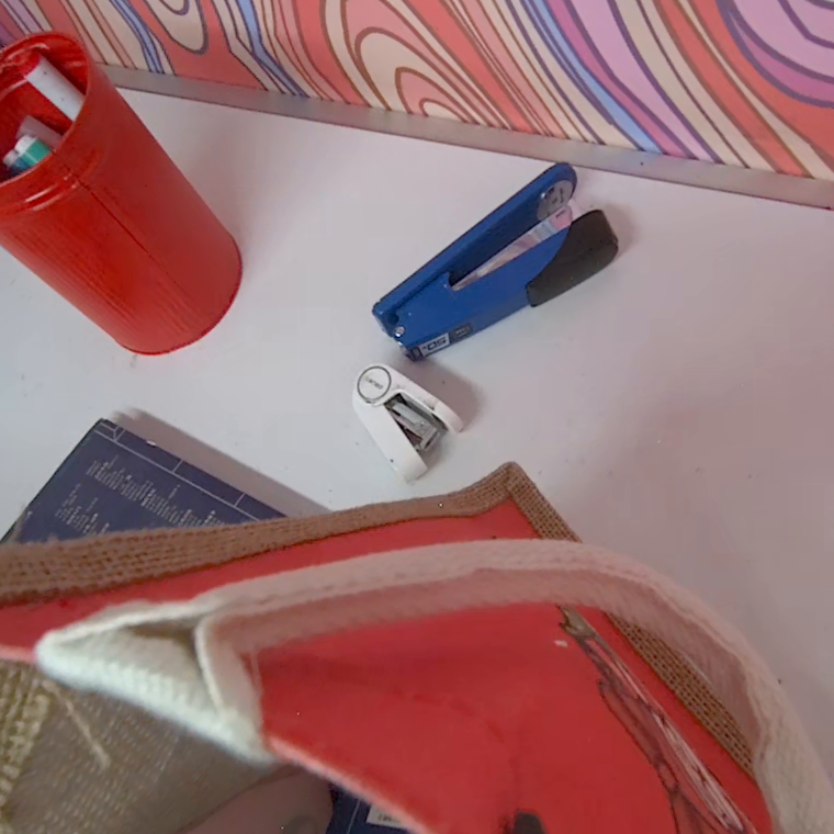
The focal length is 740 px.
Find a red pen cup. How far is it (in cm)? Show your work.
Location: (100, 216)
Edge pixels: (19, 258), (159, 145)
Apparent span = √((159 − 19)² + (258 − 145)²) = 180 px
Actual span ≈ 9.8 cm
Depth = focal length × actual span ÷ apparent span = 740 × 9.8 ÷ 180 = 40.3 cm
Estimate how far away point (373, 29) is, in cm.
53.0
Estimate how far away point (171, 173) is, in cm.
45.7
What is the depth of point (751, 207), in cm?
47.2
